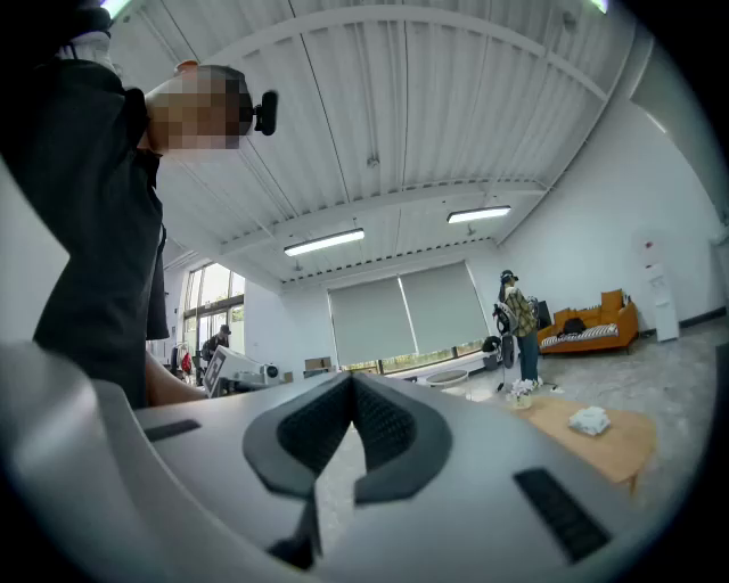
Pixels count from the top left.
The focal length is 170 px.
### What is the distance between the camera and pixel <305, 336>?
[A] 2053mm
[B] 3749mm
[B]

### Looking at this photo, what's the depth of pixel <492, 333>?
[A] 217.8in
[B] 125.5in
[B]

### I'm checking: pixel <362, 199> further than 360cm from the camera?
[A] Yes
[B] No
[B]

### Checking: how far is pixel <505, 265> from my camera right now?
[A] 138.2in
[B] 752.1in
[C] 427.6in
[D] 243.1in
[A]

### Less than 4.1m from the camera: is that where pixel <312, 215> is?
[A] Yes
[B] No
[A]

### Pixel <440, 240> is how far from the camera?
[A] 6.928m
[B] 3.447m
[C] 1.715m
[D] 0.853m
[B]

